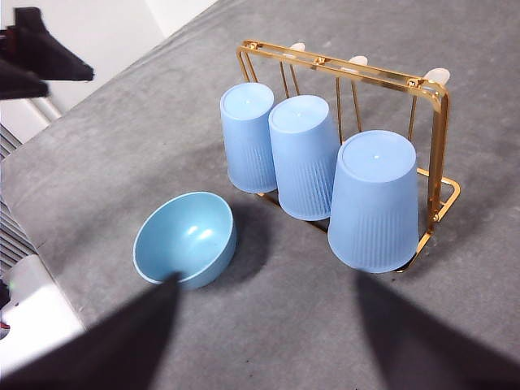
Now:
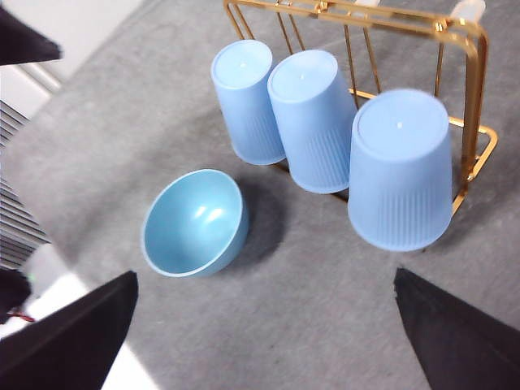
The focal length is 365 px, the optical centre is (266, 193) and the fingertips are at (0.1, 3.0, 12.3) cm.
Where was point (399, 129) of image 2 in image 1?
[376, 159]
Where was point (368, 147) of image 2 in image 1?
[350, 170]
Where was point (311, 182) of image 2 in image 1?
[298, 208]
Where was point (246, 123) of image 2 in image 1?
[245, 152]
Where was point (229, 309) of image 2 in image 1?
[209, 325]
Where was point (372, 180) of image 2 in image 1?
[351, 200]
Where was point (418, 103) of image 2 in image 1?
[392, 139]
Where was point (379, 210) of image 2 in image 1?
[356, 229]
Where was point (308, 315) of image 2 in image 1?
[284, 333]
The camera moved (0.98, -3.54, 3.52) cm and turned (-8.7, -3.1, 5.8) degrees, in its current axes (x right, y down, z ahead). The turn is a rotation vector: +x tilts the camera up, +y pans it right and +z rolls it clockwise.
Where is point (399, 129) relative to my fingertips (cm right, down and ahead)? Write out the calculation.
Same point in image 1: (376, 159)
Lens distortion: small
Corrected for the turn = (376, 159) rotated by (8.7, 3.1, -5.8) degrees = (394, 88)
Disparity in y = 88 - 129 = -41 px
Pixels from centre = 88 - 193 = -105 px
Depth = (focal length * move down - pixels from centre * move ahead) / disparity = (365 * (-3.54) - (-105) * 3.52) / (-41) = (-1292.1 - (-369.6)) / (-41) = -922.5 / (-41) = 22.5 cm
Right of the camera = (x - centre x) * depth / focal length = (399 - 266) * 22.5 / 365 = 8.2 cm
Down from the camera = (y - centre y) * depth / focal length = (129 - 193) * 22.5 / 365 = -3.9 cm
From the fingertips = (right, down, depth) - fingertips = (8.2, -3.9, 22.5) - (0.1, 3.0, 12.3) = (8.1, -6.9, 10.2) cm
Is that point where the fingertips would close? no
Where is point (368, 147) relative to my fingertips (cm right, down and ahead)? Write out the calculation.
Same point in image 1: (350, 170)
Lens distortion: small
Corrected for the turn = (350, 170) rotated by (8.7, 3.1, -5.8) degrees = (368, 103)
Disparity in y = 103 - 147 = -44 px
Pixels from centre = 103 - 193 = -90 px
Depth = (focal length * move down - pixels from centre * move ahead) / disparity = (365 * (-3.54) - (-90) * 3.52) / (-44) = (-1292.1 - (-316.8)) / (-44) = -975.3 / (-44) = 22.2 cm
Right of the camera = (x - centre x) * depth / focal length = (368 - 266) * 22.2 / 365 = 6.2 cm
Down from the camera = (y - centre y) * depth / focal length = (147 - 193) * 22.2 / 365 = -2.8 cm
From the fingertips = (right, down, depth) - fingertips = (6.2, -2.8, 22.2) - (0.1, 3.0, 12.3) = (6.1, -5.8, 9.9) cm
Is that point where the fingertips would close? no
